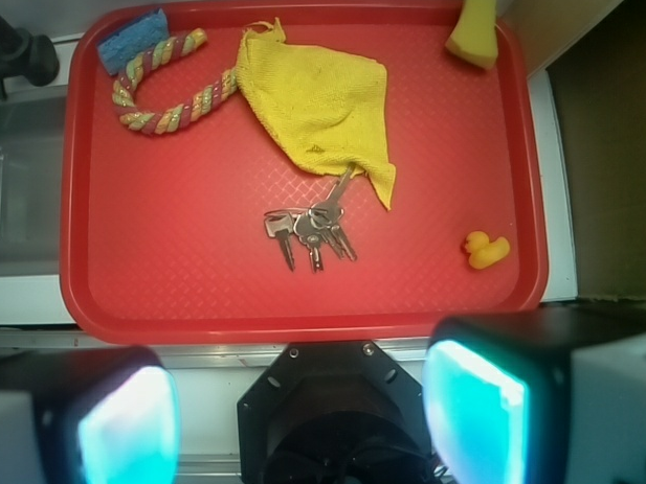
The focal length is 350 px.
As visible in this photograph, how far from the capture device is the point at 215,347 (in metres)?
0.280

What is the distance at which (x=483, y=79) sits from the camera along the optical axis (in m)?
0.312

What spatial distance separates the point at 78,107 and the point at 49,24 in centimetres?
9.8

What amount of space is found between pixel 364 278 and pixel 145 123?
0.225m

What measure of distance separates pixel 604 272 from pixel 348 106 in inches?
10.18

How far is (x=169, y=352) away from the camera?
27.8 cm

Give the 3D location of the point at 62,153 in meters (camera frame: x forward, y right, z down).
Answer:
(0.288, -0.235, -0.081)

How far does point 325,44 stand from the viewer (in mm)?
304

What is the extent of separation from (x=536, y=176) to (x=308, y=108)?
0.203 m

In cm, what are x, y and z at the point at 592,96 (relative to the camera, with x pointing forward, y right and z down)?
(27.6, 22.5, -12.1)

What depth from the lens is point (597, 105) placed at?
0.272 m

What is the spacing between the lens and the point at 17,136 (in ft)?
0.945

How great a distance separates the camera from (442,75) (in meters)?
0.310

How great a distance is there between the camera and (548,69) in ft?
1.042

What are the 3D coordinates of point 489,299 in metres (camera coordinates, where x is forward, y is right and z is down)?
(0.297, 0.142, 0.049)

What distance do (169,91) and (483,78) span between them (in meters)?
0.282

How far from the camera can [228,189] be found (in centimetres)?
29.2
